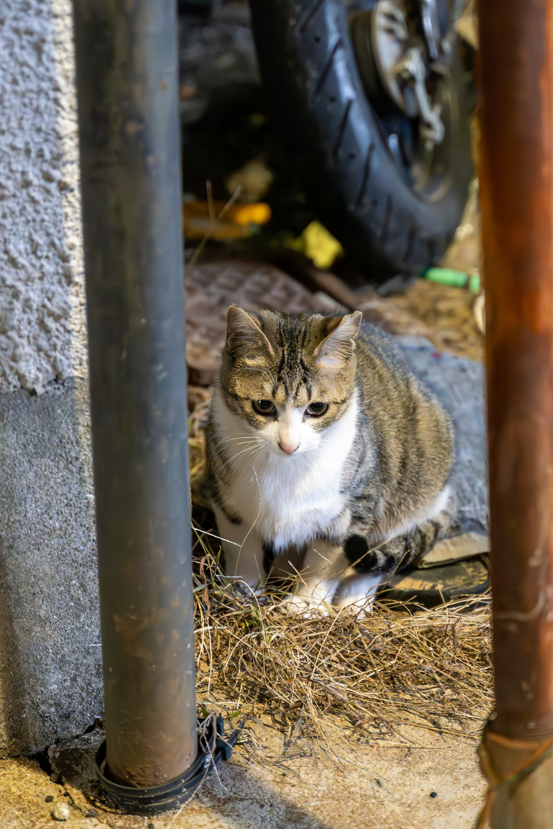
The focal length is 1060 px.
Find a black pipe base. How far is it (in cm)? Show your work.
Location: (177, 786)
Opposite edges: (113, 804), (243, 725)
Apparent span = sqrt((243 - 113)**2 + (804 - 725)**2) = 152 px
Physical span ~ 11.5 cm
Distance from the camera = focal length * physical span / apparent span = 1060 * 11.5 / 152 = 80.2 cm
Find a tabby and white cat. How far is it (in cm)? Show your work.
Location: (324, 454)
Opposite edges: (287, 315), (361, 601)
Apparent span = sqrt((361 - 287)**2 + (601 - 315)**2) = 295 px
Physical span ~ 28.6 cm
Distance from the camera = focal length * physical span / apparent span = 1060 * 28.6 / 295 = 102.8 cm
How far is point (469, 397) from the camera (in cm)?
136.3
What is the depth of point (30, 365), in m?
0.83
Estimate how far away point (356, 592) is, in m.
1.08
